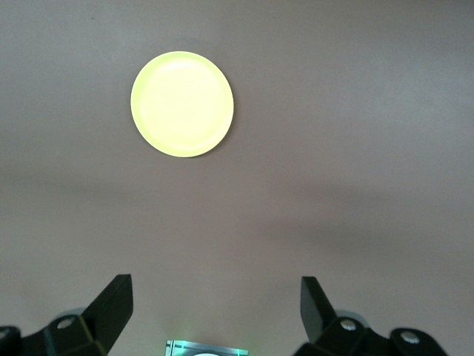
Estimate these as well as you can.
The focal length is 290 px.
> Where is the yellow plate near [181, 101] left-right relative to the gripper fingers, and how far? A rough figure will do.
Left by 9 cm
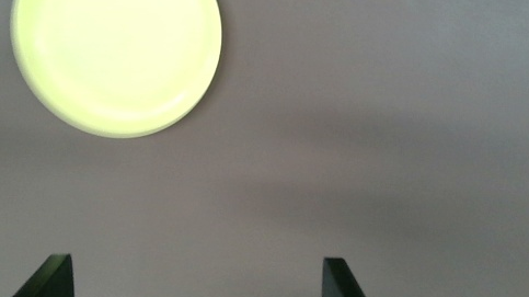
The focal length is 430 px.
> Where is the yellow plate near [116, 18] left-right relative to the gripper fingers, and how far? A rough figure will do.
Left by 9 cm
